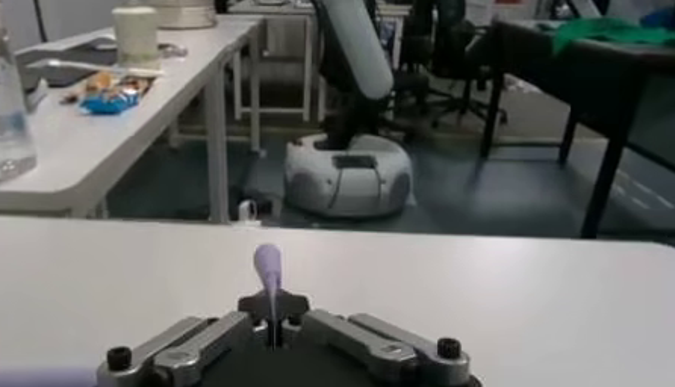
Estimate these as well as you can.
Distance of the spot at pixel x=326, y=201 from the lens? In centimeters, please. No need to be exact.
206 centimeters
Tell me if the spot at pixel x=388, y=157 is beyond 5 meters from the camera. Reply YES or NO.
NO
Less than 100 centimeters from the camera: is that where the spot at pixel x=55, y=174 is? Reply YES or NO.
YES
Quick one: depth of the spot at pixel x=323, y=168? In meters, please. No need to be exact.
2.06 meters
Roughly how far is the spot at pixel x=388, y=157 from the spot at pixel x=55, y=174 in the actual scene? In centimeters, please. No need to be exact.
172 centimeters
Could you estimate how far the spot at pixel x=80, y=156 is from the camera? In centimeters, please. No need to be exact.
59 centimeters
